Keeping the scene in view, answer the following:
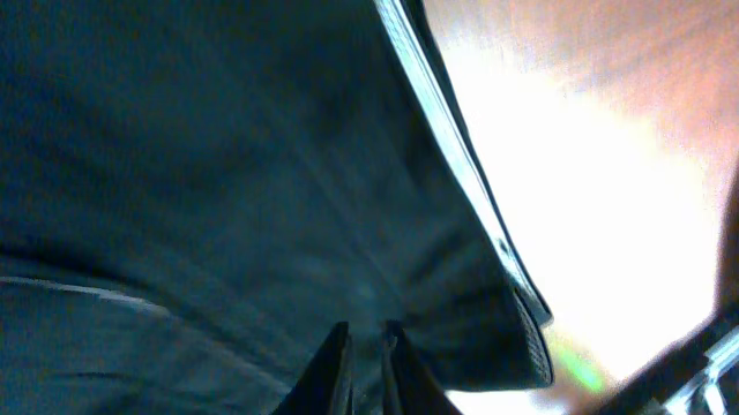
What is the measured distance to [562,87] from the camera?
17.1 cm

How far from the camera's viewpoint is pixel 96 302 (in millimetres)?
123

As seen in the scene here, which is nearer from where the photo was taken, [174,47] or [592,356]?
[174,47]

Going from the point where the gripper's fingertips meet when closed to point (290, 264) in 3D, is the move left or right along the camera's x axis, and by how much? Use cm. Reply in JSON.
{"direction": "left", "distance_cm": 3.1}

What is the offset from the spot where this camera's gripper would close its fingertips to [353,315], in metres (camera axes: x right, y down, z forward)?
(-0.007, 0.015, 0.076)

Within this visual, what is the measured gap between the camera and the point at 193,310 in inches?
5.46

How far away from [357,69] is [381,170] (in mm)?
40

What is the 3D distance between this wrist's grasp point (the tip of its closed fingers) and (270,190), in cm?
6.5

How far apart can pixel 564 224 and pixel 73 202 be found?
224 millimetres

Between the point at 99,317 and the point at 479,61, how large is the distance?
16.6cm

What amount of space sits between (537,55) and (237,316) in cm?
16.4

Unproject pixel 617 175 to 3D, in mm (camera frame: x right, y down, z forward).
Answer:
(144, -19, 218)

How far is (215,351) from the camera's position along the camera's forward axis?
149 mm

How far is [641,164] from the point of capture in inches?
8.78

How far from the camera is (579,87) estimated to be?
0.17 metres

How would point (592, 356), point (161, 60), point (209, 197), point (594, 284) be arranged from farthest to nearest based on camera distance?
point (592, 356)
point (594, 284)
point (209, 197)
point (161, 60)

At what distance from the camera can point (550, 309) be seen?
0.802ft

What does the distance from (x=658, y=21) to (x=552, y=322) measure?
184mm

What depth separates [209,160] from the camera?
0.12 m

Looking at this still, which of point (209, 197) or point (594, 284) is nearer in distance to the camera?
point (209, 197)

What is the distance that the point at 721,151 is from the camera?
0.853ft

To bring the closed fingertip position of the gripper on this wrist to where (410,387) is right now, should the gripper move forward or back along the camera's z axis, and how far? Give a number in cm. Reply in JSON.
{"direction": "back", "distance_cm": 3.3}

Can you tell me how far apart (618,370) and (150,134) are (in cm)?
40.6

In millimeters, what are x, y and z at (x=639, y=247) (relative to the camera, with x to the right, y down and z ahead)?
(190, 28, 263)

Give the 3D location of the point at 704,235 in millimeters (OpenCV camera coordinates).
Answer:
(274, 22, 305)

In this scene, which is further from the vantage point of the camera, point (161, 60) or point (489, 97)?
point (489, 97)

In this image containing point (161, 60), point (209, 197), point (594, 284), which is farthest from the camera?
point (594, 284)
